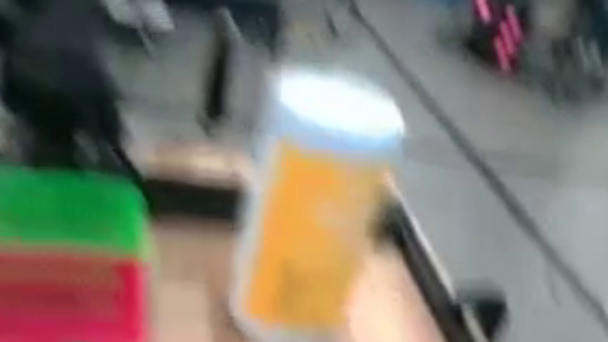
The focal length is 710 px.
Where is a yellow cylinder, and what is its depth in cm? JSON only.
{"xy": [332, 130], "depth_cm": 51.0}
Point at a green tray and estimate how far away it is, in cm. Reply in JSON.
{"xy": [5, 206], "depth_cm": 58.2}
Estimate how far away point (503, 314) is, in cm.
72.8
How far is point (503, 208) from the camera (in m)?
3.25
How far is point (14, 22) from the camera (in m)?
0.91
